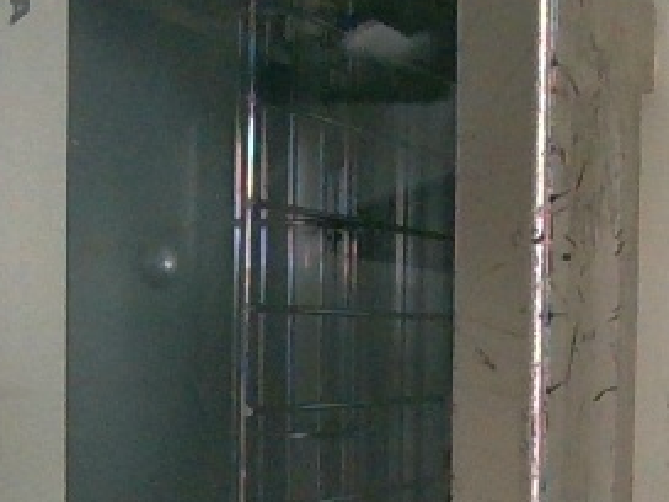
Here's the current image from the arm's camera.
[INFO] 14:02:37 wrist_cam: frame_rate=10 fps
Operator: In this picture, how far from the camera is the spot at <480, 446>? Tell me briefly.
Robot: 0.096 metres.
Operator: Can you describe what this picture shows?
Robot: A close view of a dark, shiny panel with thin metal bars seen in it, next to a scuffed beige-grey strip with a bright edge on the right.
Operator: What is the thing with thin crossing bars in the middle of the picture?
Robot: It looks like metal wire racking.
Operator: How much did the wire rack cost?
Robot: I can't tell its price from the photo.
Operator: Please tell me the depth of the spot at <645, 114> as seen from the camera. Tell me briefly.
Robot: Around 0.112 metres.
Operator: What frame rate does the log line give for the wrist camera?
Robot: The log gives a frame rate of 10 fps.
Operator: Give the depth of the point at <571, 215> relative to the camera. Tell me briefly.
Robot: Approximately 0.099 metres.
